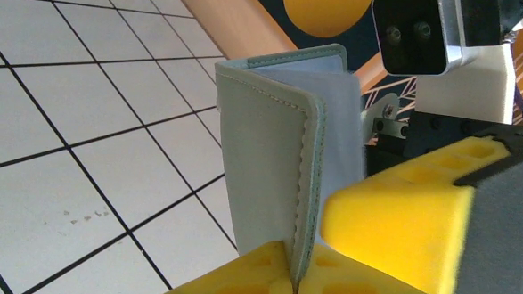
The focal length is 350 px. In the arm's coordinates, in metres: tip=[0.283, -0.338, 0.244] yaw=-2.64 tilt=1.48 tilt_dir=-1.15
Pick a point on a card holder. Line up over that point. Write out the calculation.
Card holder: pixel (290, 105)
Spot straight below the gripper: below the picture
Error right in the picture ~ -0.028 m
Error up in the picture ~ 0.011 m
Picture right, in the arm's axes = (cos(yaw), sin(yaw)) = (cos(-2.64), sin(-2.64)) = (-0.877, -0.481)
Picture up, in the arm's axes = (-sin(yaw), cos(yaw)) = (0.481, -0.877)
Move = error right * picture right + error up * picture up = -0.028 * (-0.877, -0.481) + 0.011 * (0.481, -0.877) = (0.030, 0.004) m
Target = tip + move = (0.283, -0.338) + (0.030, 0.004) = (0.313, -0.334) m
Distance to move = sqrt(0.030**2 + 0.004**2) = 0.030 m
Lined up to begin with (within 0.02 m)? 0.030 >= 0.02, so no
